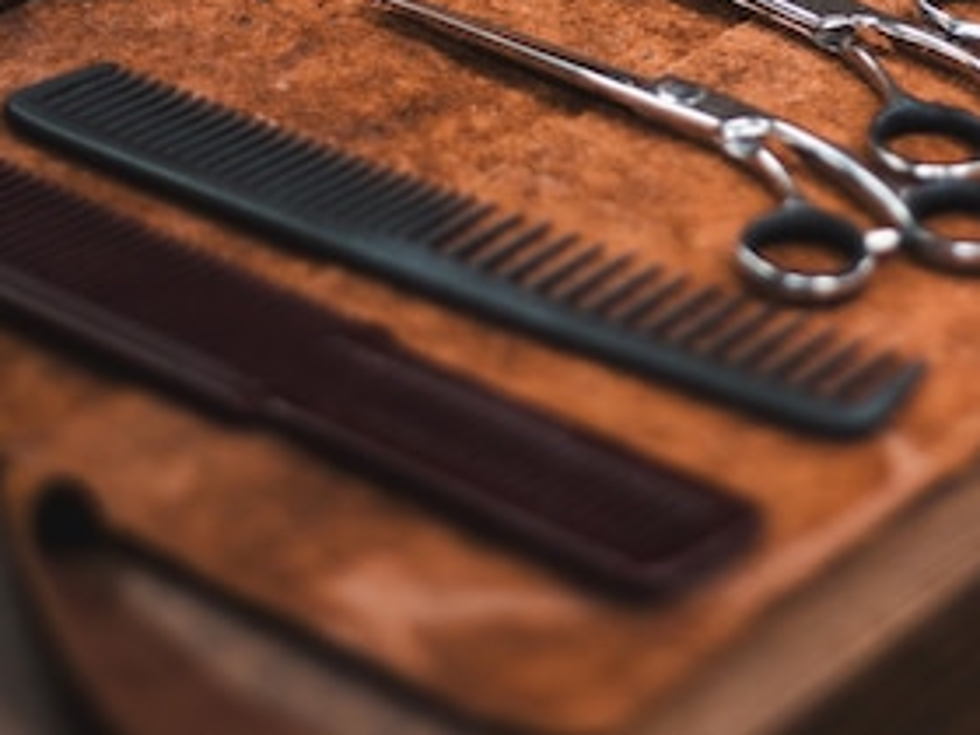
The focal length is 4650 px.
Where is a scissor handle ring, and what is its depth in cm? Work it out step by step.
Location: (806, 243)
Edges: (740, 246), (873, 264)
Apparent size = √((873 - 740)² + (264 - 246)²) = 134 px
Real size ≈ 2.4 cm
Depth = focal length × real size / apparent size = 4650 × 2.4 / 134 = 83.3 cm
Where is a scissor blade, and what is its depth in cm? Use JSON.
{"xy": [547, 61], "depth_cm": 87.7}
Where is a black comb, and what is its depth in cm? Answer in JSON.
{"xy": [271, 358], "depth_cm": 78.6}
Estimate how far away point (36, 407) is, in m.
0.78
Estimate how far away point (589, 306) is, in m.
0.81
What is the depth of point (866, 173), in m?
0.84
